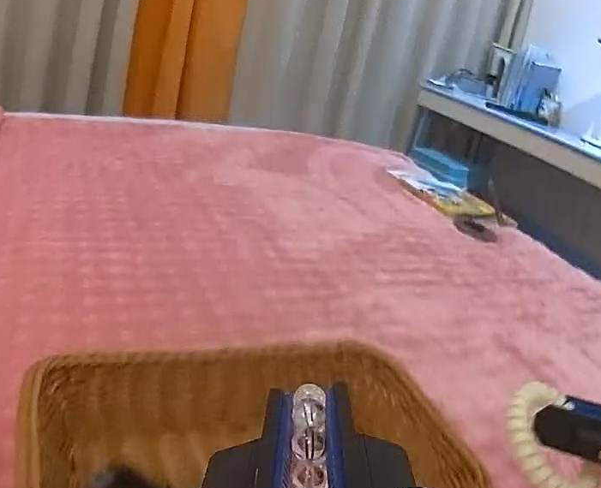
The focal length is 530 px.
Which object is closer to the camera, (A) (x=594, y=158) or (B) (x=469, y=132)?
(A) (x=594, y=158)

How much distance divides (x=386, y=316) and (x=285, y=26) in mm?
1658

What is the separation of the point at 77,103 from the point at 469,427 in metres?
1.770

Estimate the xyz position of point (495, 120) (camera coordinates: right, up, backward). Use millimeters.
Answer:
(737, 477, -1876)

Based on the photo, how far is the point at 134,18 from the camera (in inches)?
67.83

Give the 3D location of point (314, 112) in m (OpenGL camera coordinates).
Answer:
(0.057, 0.556, -2.186)

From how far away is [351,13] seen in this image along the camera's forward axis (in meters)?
2.093

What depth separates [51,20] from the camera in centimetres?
160.1

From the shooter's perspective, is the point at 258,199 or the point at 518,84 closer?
the point at 258,199

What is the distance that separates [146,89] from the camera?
187.8cm

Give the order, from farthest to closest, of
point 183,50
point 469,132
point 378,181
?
point 469,132 → point 183,50 → point 378,181

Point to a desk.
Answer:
[570, 153]

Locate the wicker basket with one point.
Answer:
(105, 389)

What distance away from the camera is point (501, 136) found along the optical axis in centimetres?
186.3

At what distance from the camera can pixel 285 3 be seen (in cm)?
192.6

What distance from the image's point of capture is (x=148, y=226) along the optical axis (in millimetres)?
719

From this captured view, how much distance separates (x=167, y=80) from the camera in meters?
1.868

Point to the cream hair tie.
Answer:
(532,442)

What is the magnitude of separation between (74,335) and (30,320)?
0.165 feet

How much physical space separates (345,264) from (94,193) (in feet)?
1.353
